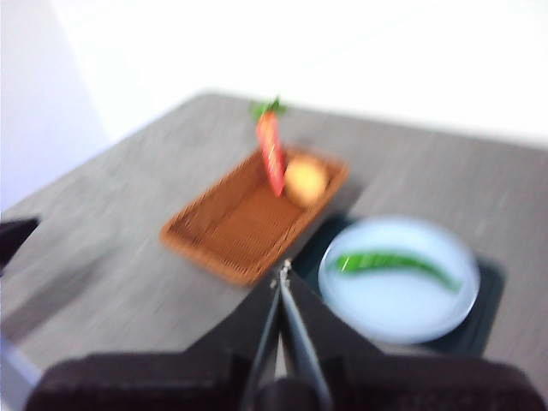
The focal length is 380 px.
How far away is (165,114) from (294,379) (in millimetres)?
1021

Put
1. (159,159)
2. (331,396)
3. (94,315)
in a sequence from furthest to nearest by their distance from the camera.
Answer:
(159,159) > (94,315) > (331,396)

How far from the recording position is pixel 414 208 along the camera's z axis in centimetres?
64.0

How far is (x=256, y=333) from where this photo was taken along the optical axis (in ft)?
0.283

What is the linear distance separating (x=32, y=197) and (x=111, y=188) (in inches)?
6.60

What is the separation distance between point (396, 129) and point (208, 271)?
50.3cm

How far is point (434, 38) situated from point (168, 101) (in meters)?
0.776

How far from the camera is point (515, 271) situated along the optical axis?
1.717ft

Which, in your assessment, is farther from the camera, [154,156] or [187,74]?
[187,74]

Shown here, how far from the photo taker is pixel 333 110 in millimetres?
923

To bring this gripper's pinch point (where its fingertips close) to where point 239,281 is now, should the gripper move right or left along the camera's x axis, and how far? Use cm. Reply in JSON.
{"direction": "left", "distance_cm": 5.3}

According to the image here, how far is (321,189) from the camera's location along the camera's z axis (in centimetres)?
61.5

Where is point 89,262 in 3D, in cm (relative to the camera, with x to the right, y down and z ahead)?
(-31.3, 9.5, 63.4)

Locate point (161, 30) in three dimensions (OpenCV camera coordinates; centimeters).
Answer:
(-31.5, -46.0, 102.5)

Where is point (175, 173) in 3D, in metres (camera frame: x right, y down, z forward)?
(-0.220, -0.064, 0.803)

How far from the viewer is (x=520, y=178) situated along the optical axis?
0.661m

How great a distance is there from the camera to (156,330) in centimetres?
52.0

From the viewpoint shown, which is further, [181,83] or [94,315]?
[181,83]

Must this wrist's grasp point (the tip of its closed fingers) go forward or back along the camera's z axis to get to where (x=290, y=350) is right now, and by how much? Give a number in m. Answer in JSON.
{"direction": "back", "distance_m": 0.027}

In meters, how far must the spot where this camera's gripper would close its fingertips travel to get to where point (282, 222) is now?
0.496

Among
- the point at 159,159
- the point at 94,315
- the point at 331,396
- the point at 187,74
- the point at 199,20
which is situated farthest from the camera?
the point at 187,74

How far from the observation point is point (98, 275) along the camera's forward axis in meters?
0.610

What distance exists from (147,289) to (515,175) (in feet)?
2.077

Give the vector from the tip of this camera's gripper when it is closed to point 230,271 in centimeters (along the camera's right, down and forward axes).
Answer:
(-6.5, 6.2, 36.5)

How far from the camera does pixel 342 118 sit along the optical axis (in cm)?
89.1

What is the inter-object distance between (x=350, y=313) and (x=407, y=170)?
33.5cm

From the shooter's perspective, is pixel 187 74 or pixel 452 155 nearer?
pixel 452 155
